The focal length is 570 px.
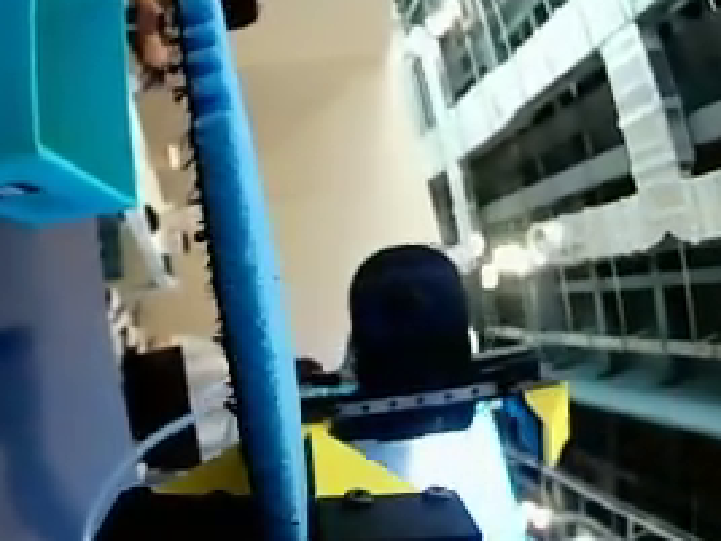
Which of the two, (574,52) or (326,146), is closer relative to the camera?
(326,146)

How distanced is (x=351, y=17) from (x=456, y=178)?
472.0 cm

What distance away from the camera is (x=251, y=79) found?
2.588 meters

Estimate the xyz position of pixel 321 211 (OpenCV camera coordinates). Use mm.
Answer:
(-172, -261, 2512)

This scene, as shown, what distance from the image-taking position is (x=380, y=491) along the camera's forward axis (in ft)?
0.268

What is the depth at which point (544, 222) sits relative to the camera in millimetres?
6059

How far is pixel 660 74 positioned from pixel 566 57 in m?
1.004

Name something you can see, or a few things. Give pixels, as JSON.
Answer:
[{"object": "insole", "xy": [230, 205]}]

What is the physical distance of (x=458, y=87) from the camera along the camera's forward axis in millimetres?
6837

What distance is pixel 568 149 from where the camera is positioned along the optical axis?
18.725 ft

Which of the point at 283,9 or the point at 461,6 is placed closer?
the point at 283,9

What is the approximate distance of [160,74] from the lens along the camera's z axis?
6.964 ft

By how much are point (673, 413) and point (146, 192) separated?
4.786 meters

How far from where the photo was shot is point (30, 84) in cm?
30.7

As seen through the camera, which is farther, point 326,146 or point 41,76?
point 326,146

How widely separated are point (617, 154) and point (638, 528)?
162.18 inches

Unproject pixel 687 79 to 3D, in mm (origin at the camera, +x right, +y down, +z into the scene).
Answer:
(2922, -1572, 4207)

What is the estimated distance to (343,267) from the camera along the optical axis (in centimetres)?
247.8
